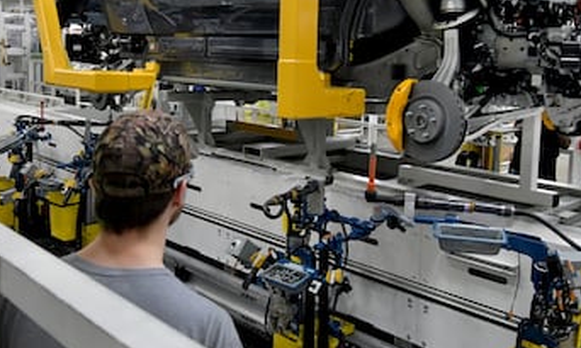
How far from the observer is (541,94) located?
2.96 meters

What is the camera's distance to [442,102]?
2.73 meters

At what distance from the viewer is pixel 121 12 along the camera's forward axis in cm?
503

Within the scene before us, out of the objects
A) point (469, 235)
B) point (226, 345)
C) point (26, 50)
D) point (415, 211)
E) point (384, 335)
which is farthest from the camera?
point (26, 50)

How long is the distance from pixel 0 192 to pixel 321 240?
411 centimetres

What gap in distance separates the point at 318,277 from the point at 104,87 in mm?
2330

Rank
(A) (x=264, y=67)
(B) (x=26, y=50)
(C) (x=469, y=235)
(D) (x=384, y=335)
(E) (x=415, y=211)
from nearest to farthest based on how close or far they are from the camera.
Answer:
1. (C) (x=469, y=235)
2. (E) (x=415, y=211)
3. (D) (x=384, y=335)
4. (A) (x=264, y=67)
5. (B) (x=26, y=50)

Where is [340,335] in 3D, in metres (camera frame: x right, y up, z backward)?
(0.23, -0.73, -2.95)

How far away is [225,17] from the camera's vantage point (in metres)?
4.14

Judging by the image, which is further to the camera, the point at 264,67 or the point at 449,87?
the point at 264,67

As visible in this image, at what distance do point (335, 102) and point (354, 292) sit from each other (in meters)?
0.96

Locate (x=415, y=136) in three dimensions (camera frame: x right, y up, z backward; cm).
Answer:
(57, 17, -284)

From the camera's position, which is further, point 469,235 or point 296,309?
point 296,309

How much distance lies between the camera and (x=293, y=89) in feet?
10.0

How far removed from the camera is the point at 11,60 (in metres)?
11.7

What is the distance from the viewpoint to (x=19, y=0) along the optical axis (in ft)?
53.6

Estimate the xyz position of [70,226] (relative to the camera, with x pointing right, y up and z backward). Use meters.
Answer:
(-1.76, -0.41, -5.35)

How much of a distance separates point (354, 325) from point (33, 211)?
361 cm

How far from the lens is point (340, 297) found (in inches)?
128

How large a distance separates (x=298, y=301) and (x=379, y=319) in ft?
1.45

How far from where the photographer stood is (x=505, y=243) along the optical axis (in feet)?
6.95

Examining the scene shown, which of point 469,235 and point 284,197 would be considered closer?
point 469,235

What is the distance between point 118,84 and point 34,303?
3.60 metres
